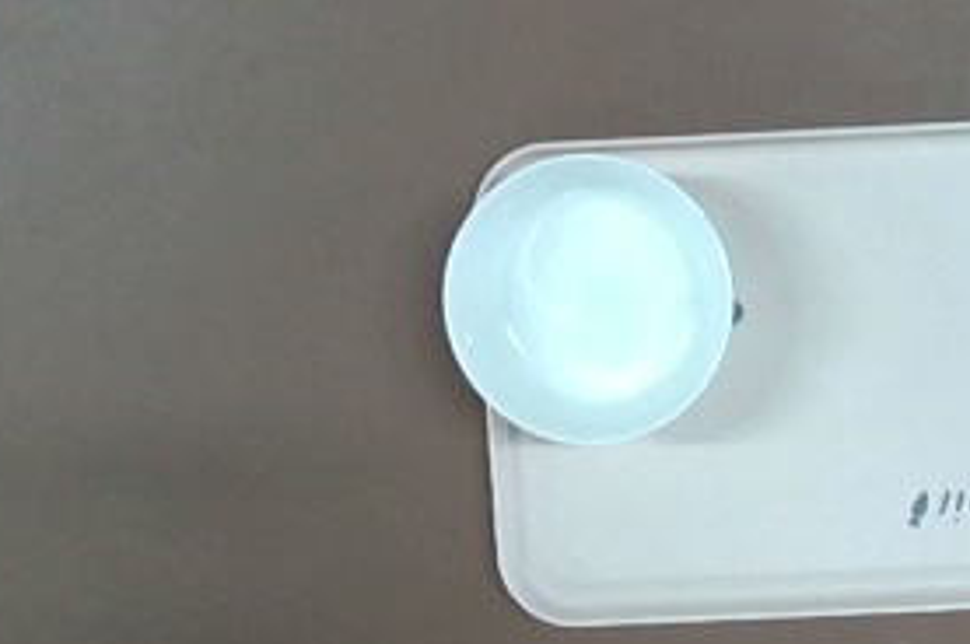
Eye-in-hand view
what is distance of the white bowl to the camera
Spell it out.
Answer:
fifty-nine centimetres
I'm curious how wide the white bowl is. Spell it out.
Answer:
twelve centimetres
